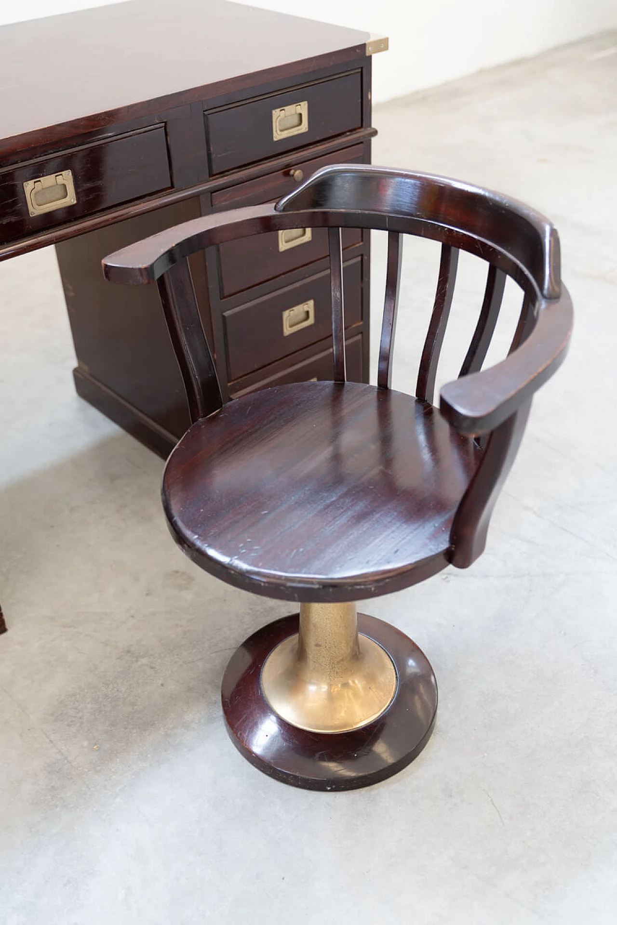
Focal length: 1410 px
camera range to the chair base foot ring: 218 cm.
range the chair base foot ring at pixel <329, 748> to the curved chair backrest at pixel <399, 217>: 82 cm.
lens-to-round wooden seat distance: 197 cm.
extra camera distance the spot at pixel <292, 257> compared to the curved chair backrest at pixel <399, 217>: 54 cm.
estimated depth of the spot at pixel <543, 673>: 235 cm.
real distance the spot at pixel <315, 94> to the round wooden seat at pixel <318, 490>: 85 cm.
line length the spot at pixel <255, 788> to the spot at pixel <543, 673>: 53 cm.
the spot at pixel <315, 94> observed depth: 248 cm.
